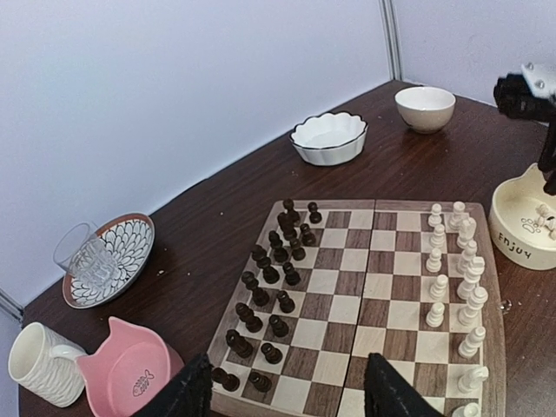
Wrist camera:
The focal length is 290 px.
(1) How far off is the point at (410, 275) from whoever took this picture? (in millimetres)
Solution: 278
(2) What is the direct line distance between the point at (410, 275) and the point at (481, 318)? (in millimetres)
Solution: 87
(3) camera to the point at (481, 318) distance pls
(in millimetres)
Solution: 221
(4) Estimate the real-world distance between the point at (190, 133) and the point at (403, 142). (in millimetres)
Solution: 413
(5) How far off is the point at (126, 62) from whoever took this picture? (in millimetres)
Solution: 420
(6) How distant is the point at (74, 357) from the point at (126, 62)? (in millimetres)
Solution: 472
